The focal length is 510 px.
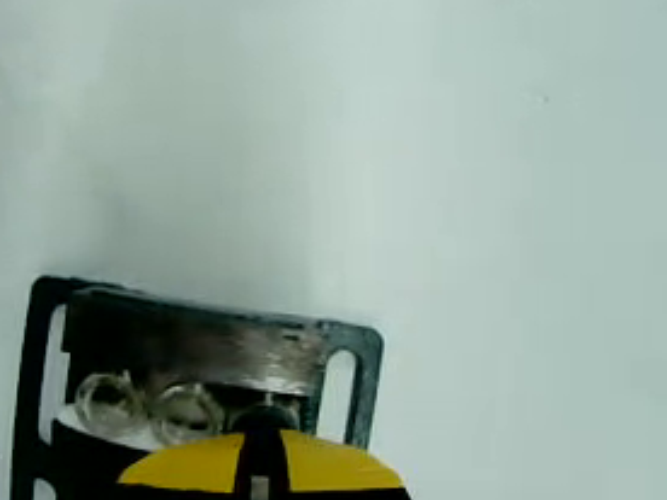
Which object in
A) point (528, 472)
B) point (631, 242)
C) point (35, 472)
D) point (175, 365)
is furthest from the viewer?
point (631, 242)

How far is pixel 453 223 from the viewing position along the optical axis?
0.689ft

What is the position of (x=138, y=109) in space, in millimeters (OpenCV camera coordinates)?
(-78, -57, 192)

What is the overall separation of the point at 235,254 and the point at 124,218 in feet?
0.151

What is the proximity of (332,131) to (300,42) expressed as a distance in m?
0.043

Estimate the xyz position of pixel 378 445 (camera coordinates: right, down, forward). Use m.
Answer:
(0.020, 0.078, 0.195)

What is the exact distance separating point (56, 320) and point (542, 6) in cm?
27.4

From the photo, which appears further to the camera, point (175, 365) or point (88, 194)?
point (88, 194)

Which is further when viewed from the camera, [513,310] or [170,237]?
[513,310]

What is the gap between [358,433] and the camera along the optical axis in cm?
18.8

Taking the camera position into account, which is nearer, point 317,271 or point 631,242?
point 317,271

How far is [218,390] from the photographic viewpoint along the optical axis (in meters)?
0.143

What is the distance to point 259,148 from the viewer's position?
0.653ft

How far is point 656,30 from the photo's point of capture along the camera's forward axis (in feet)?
0.817

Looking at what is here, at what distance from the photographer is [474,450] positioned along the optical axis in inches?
7.96

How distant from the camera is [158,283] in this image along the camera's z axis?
0.187 meters

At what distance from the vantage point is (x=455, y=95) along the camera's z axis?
217mm

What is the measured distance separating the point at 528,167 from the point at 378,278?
0.285ft

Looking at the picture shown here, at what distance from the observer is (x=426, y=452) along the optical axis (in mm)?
198

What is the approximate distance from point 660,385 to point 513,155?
146mm

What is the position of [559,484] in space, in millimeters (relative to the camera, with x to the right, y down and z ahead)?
(109, 111, 208)

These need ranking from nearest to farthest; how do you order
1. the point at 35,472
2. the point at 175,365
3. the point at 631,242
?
1. the point at 175,365
2. the point at 35,472
3. the point at 631,242

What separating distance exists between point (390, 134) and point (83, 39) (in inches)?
5.52
